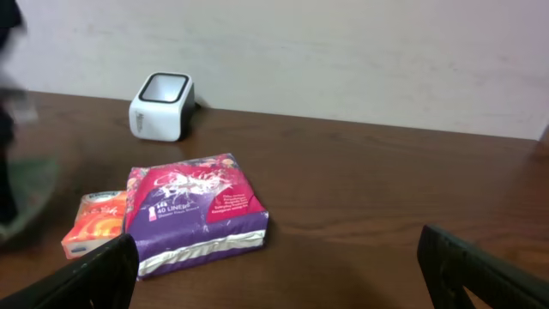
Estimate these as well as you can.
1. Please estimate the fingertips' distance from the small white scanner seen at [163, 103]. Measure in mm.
426 mm away.
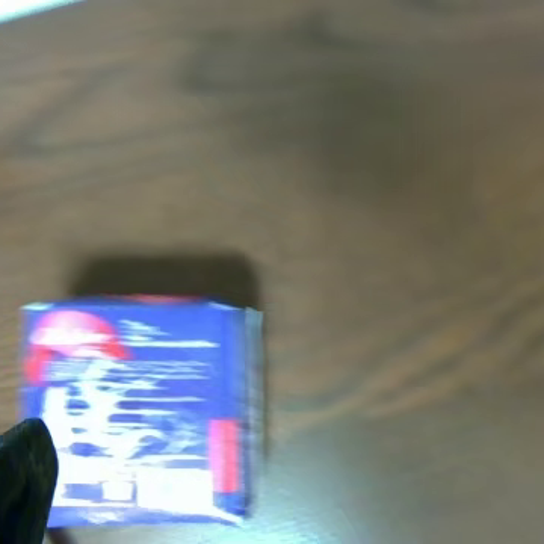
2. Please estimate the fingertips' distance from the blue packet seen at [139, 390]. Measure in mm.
186 mm away.
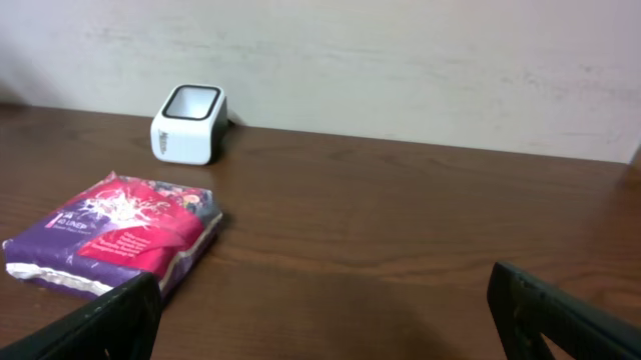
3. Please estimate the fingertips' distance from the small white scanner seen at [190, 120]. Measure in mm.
426 mm away.
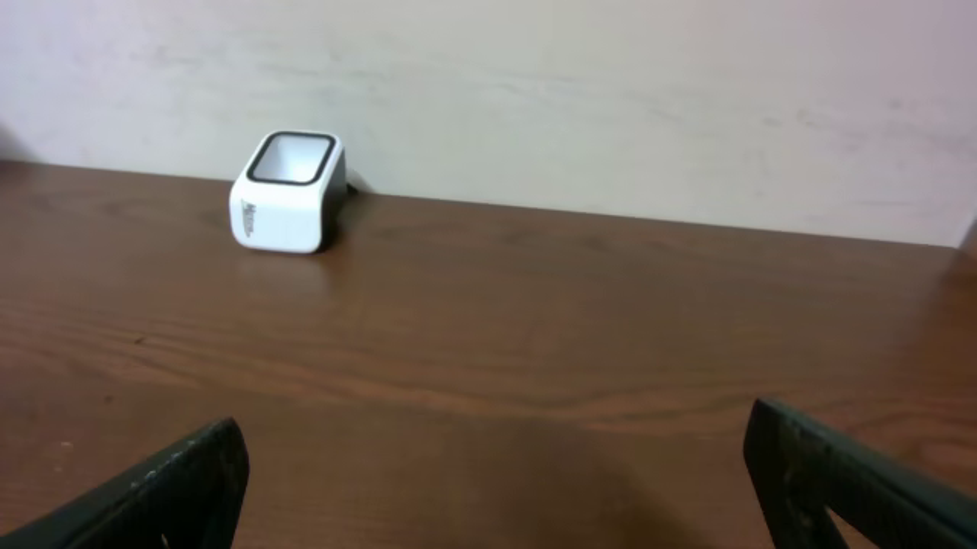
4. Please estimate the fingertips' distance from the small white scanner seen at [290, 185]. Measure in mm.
426 mm away.
